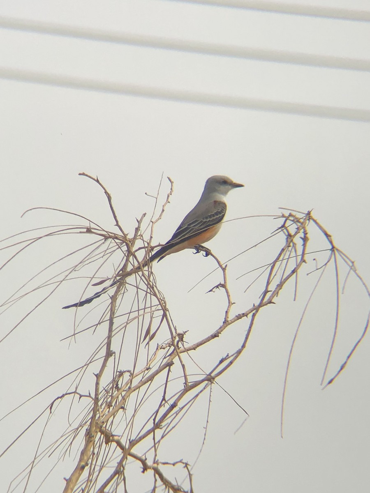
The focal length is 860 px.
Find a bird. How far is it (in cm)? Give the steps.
Pixel: (190, 226)
Edges: (64, 307), (240, 183)
Size in pixels = sqrt((240 - 64)^2 + (307 - 183)^2) = 215 px
True size: about 28.0 cm
Distance from the camera = focal length * true size / size in pixels = 860 * 28.0 / 215 = 112.0 cm
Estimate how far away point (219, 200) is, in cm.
114.9
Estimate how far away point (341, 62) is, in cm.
119.3
